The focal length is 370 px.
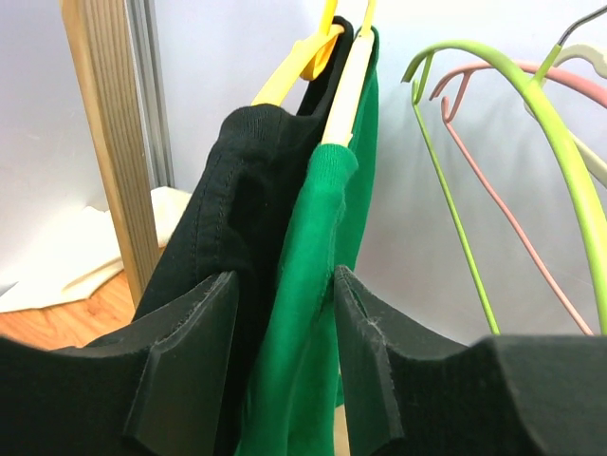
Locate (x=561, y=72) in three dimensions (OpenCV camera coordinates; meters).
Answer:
(0.176, -0.103, 0.246)

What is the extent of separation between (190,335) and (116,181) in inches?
11.60

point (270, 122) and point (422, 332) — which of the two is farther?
point (270, 122)

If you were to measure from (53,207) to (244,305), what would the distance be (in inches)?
25.41

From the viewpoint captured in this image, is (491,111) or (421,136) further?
(421,136)

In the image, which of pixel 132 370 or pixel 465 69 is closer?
pixel 132 370

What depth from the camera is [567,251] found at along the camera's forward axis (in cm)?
46.2

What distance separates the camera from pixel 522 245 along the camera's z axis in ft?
1.606

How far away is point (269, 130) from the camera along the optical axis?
15.1 centimetres

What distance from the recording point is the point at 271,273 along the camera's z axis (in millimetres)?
156

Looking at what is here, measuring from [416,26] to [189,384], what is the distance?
453 mm

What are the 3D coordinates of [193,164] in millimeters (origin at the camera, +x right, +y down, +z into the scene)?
(-224, -127, 774)

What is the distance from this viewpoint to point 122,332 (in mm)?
81

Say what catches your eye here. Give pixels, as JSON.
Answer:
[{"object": "cream hanger", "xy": [347, 87]}, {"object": "yellow hanger", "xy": [292, 68]}]

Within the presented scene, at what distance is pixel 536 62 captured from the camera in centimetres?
37.8

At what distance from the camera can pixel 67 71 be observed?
55.1cm

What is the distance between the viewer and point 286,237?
0.154 m

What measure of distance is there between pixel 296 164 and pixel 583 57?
0.940 feet
